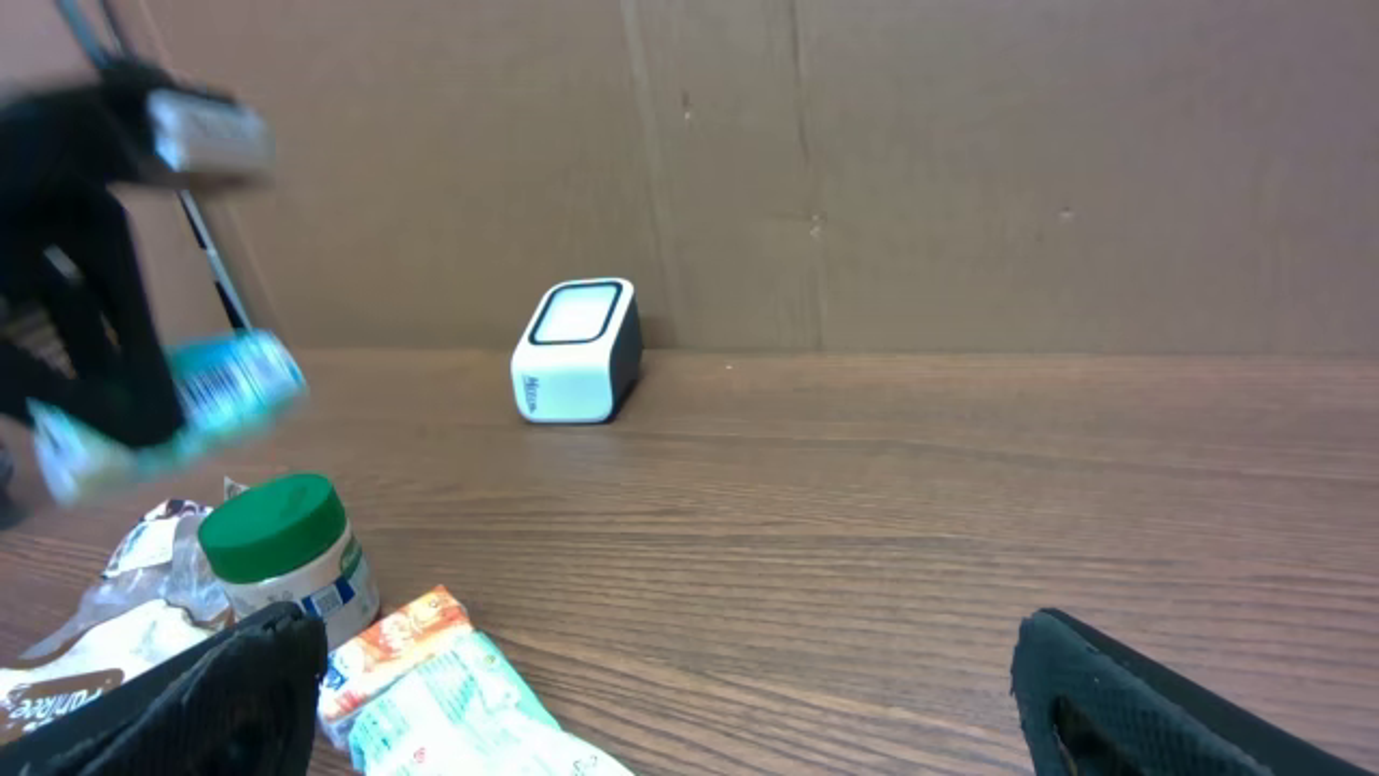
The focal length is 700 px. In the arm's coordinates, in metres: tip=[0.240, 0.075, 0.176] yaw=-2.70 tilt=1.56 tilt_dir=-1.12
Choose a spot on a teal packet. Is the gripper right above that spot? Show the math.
Teal packet: at (238, 376)
Going straight down, the gripper lands: below the picture
Gap right in the picture ≈ -0.149 m
Gap up in the picture ≈ 0.132 m
Picture right, in the arm's axes = (cos(yaw), sin(yaw)) = (cos(-2.70), sin(-2.70)) = (-0.904, -0.427)
Picture up, in the arm's axes = (-sin(yaw), cos(yaw)) = (0.427, -0.904)
Move = gap right * picture right + gap up * picture up = -0.149 * (-0.904, -0.427) + 0.132 * (0.427, -0.904) = (0.191, -0.056) m
Target = tip + move = (0.240, 0.075) + (0.191, -0.056) = (0.431, 0.019) m
Length of the move = sqrt(0.191^2 + (-0.056)^2) = 0.199 m
Lined up (within 0.02 m)? 0.199 >= 0.02, so no
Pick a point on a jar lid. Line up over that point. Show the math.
Jar lid: at (274, 527)
Going straight down, the gripper lands: below the picture
Gap right in the picture ≈ -0.223 m
Gap up in the picture ≈ 0.207 m
Picture right, in the arm's axes = (cos(yaw), sin(yaw)) = (cos(-2.70), sin(-2.70)) = (-0.904, -0.427)
Picture up, in the arm's axes = (-sin(yaw), cos(yaw)) = (0.427, -0.904)
Move = gap right * picture right + gap up * picture up = -0.223 * (-0.904, -0.427) + 0.207 * (0.427, -0.904) = (0.290, -0.092) m
Target = tip + move = (0.240, 0.075) + (0.290, -0.092) = (0.530, -0.017) m
Length of the move = sqrt(0.290^2 + (-0.092)^2) = 0.304 m
Lined up to begin with (within 0.02 m)? 0.304 >= 0.02, so no
